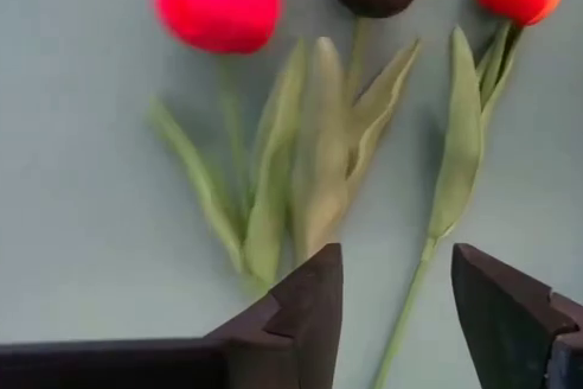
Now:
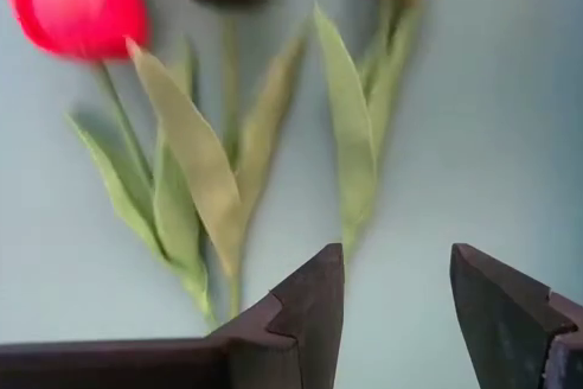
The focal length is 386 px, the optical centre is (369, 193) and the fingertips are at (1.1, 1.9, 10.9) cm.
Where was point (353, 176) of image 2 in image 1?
[452, 188]
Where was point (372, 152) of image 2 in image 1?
[478, 165]
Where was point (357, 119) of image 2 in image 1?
[471, 133]
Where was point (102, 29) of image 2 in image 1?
[245, 21]
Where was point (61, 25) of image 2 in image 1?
[206, 13]
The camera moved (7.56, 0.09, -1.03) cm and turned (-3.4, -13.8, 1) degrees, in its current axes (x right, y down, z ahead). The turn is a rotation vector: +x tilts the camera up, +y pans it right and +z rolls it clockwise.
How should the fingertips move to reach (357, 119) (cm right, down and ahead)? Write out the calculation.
Same point in image 1: (471, 133)
Lens distortion: small
With the camera's turn undone = (471, 133) rotated by (3.4, 13.8, -1) degrees = (580, 99)
Shift in x = 580 - 357 = 223 px
Pixels from centre = 580 - 369 = 211 px
Depth = (focal length * move right - pixels from centre * move ahead) / shift = (386 * 7.56 - 211 * (-1.03)) / 223 = (2918.16 - (-217.33)) / 223 = 3135.49 / 223 = 14.1 cm
Right of the camera = (x - centre x) * depth / focal length = (357 - 369) * 14.1 / 386 = -0.4 cm
Down from the camera = (y - centre y) * depth / focal length = (119 - 193) * 14.1 / 386 = -2.7 cm
Offset = (right, down, depth) - fingertips = (-0.4, -2.7, 14.1) - (1.1, 1.9, 10.9) = (-1.5, -4.6, 3.2) cm
If I closed now, would that point be between the fingertips? no
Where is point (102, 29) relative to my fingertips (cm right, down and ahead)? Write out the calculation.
Same point in image 1: (245, 21)
Lens distortion: small
With the camera's turn undone = (245, 21) rotated by (3.4, 13.8, -1) degrees = (337, 3)
Shift in x = 337 - 102 = 235 px
Pixels from centre = 337 - 369 = -32 px
Depth = (focal length * move right - pixels from centre * move ahead) / shift = (386 * 7.56 - (-32) * (-1.03)) / 235 = (2918.16 - 32.96) / 235 = 2885.2 / 235 = 12.3 cm
Right of the camera = (x - centre x) * depth / focal length = (102 - 369) * 12.3 / 386 = -8.5 cm
Down from the camera = (y - centre y) * depth / focal length = (29 - 193) * 12.3 / 386 = -5.2 cm
Offset = (right, down, depth) - fingertips = (-8.5, -5.2, 12.3) - (1.1, 1.9, 10.9) = (-9.6, -7.1, 1.4) cm
If I closed now, would that point be between the fingertips? no
